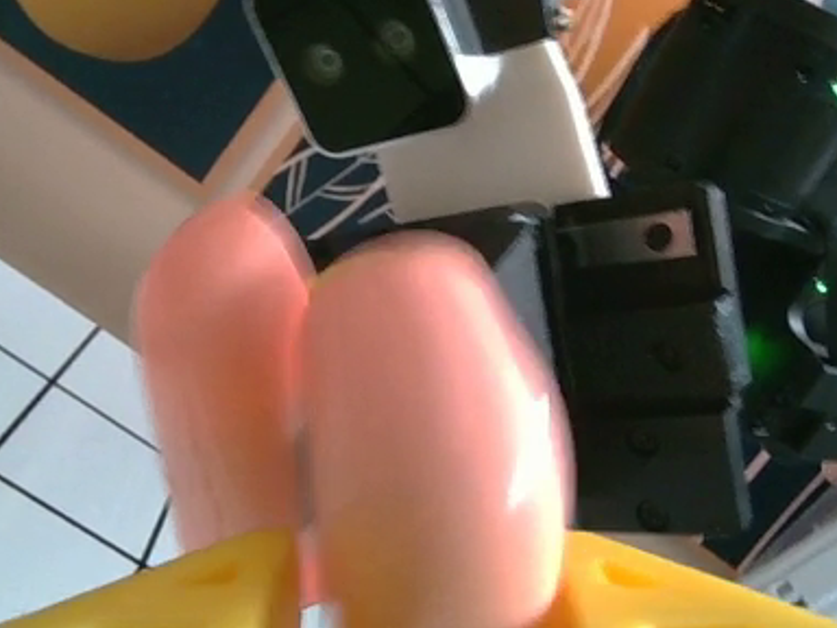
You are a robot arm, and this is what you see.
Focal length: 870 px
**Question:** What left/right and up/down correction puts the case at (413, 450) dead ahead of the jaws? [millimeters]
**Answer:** left 1 millimetre and up 27 millimetres

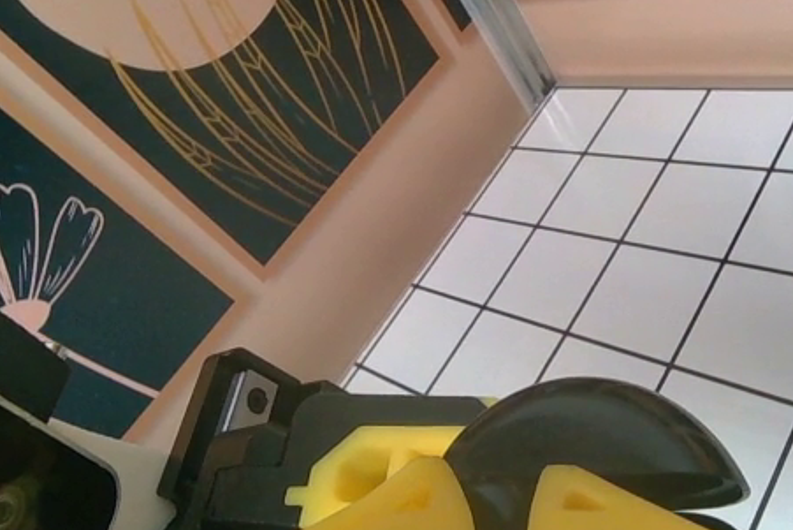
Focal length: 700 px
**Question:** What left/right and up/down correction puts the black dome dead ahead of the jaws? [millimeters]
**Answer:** right 14 millimetres and up 4 millimetres

